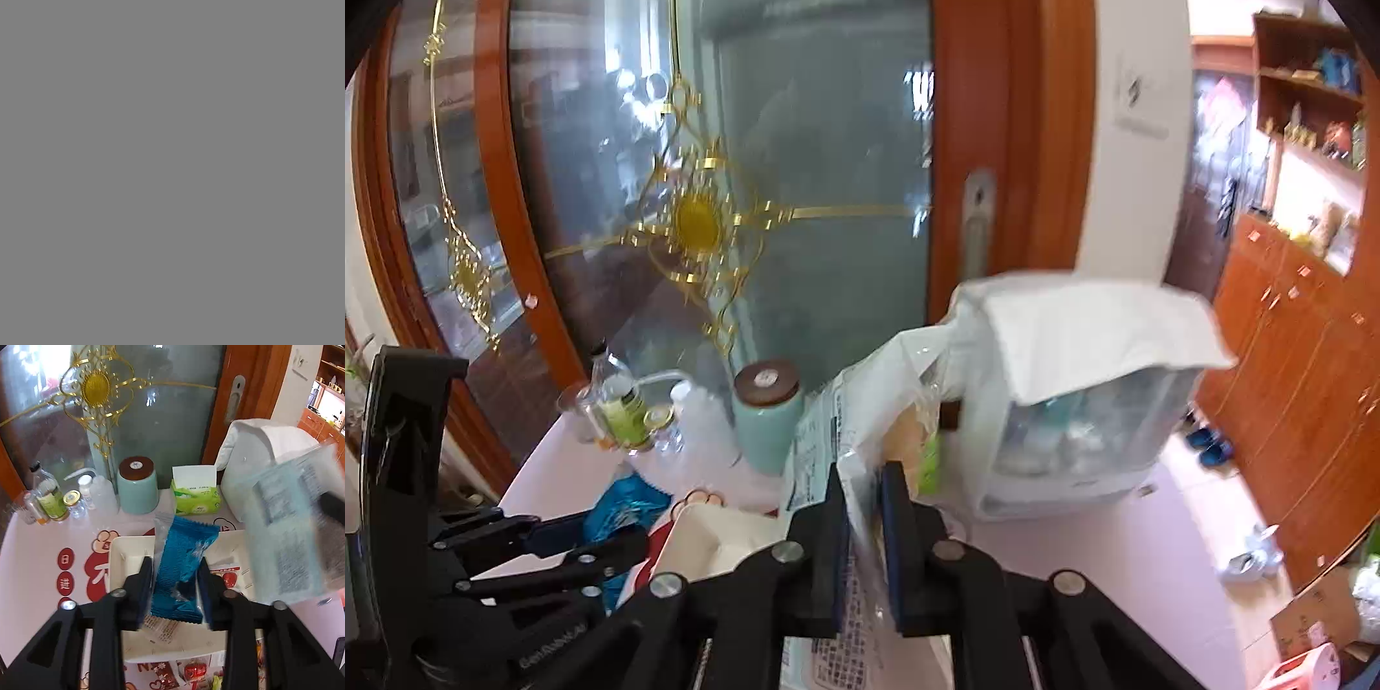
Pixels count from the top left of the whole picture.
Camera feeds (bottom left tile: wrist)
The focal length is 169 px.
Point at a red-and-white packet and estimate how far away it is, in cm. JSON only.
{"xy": [227, 575], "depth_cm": 34.1}
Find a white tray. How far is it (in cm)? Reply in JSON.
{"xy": [129, 553], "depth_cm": 38.3}
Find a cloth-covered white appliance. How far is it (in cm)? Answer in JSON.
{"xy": [255, 457], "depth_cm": 33.2}
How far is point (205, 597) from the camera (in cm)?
7.9
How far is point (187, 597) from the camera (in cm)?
9.7
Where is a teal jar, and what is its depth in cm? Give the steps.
Location: (137, 490)
Edges: (117, 487), (157, 483)
Size in pixels = √((157 - 117)² + (487 - 483)²) = 40 px
True size ≈ 10.1 cm
Depth = focal length × true size / size in pixels = 169 × 10.1 / 40 = 42.7 cm
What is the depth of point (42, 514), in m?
0.392
